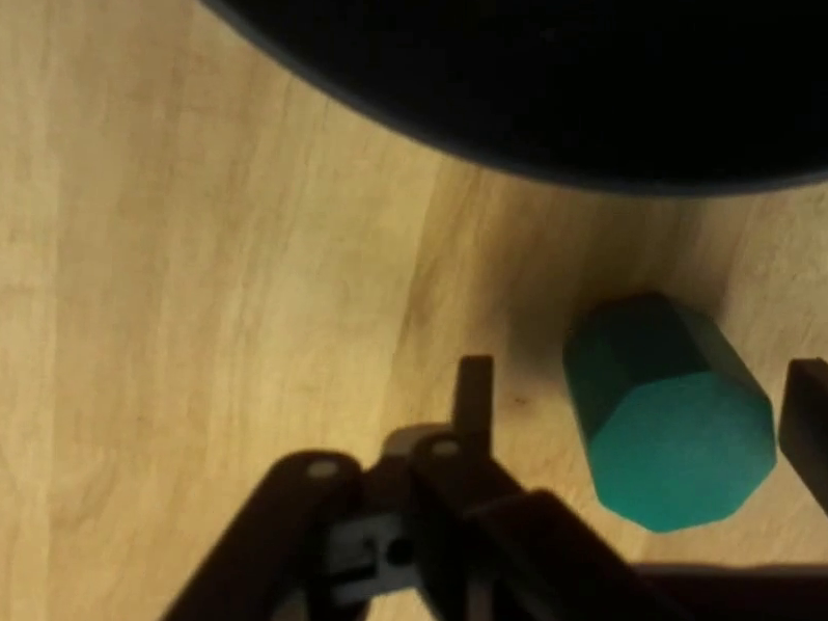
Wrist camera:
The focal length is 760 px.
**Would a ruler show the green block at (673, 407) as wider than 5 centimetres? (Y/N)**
N

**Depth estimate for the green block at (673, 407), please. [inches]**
5.7 inches or so.

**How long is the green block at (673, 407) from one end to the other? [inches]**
It's about 2.0 inches long.

